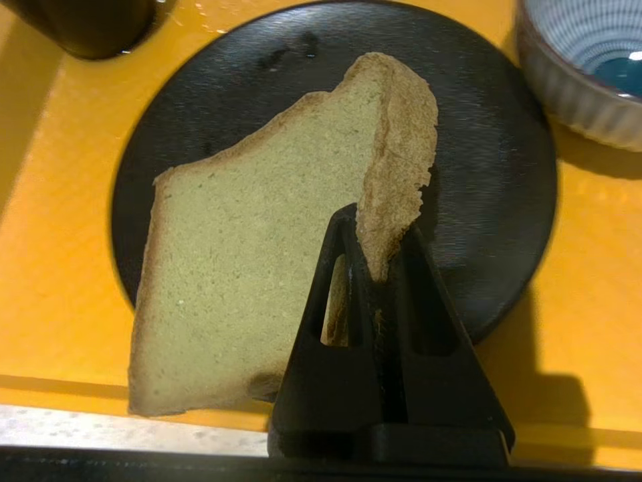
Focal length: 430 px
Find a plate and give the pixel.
(x=487, y=167)
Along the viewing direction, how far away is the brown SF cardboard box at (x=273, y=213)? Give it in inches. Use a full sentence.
This photo doesn't show any brown SF cardboard box.
